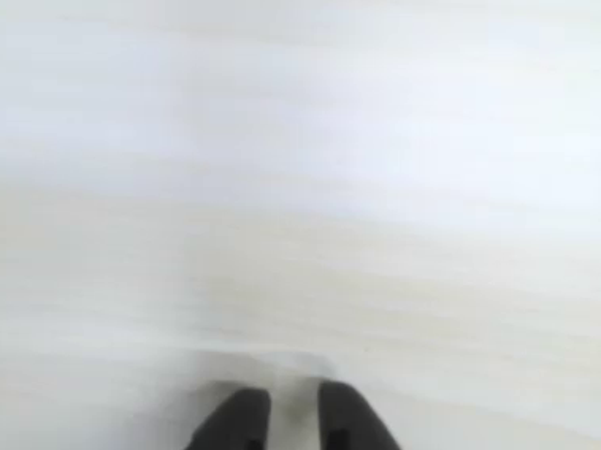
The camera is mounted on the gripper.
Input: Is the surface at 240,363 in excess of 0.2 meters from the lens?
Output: No
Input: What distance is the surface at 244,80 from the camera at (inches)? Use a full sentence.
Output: From the viewpoint of this photo, the surface at 244,80 is 4.7 inches away.
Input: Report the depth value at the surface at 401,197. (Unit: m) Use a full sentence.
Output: From where the picture was taken, the surface at 401,197 is about 0.123 meters away.
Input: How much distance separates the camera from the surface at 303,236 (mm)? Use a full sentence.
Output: The distance from the camera to the surface at 303,236 is 120 millimeters.
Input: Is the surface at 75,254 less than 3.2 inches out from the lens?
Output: No
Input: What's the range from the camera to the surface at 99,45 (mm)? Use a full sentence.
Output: The estimated depth of the surface at 99,45 from the camera is 116 millimeters.
